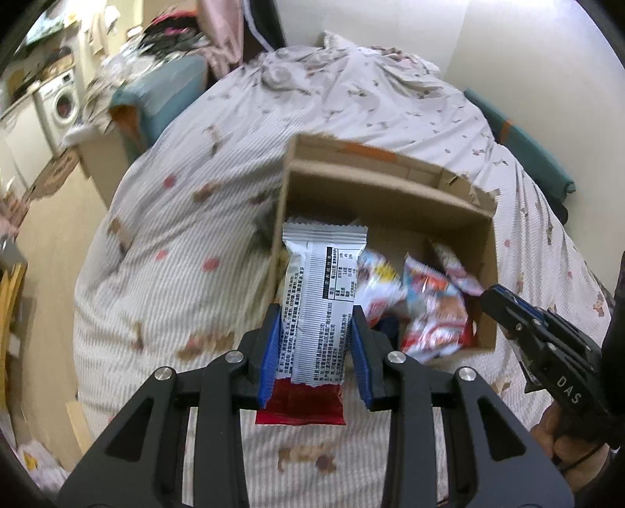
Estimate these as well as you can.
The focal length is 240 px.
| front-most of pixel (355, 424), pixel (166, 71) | pixel (355, 424) |
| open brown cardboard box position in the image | (390, 203) |
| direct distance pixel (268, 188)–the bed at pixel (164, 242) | 8.0 inches |
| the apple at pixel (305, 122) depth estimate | apple not found |
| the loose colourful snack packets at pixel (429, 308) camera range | 8.5 inches |
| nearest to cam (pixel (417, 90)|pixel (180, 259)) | pixel (180, 259) |
